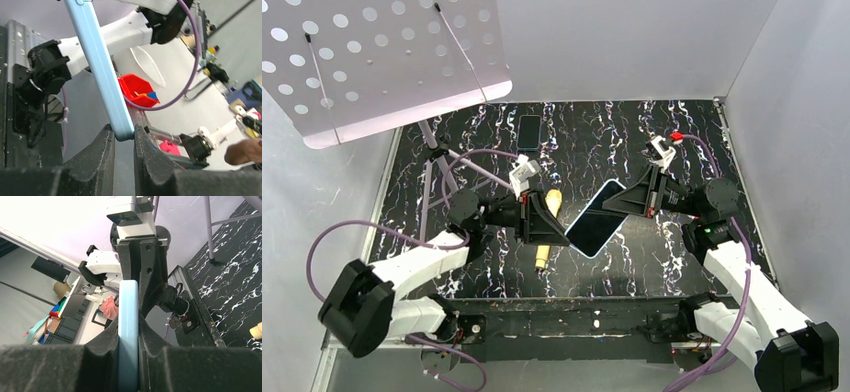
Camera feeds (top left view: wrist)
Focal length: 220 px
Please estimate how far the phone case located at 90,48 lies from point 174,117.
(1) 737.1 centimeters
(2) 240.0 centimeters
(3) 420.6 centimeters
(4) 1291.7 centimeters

2

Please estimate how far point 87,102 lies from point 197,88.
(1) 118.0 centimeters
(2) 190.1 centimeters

2

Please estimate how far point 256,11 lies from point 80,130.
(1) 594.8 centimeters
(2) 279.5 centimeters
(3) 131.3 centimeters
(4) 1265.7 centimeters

2

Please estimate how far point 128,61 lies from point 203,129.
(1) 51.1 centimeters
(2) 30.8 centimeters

1

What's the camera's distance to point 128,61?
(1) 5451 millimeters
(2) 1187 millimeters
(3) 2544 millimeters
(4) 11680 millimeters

2

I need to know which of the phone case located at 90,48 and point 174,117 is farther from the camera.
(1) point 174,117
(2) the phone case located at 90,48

1

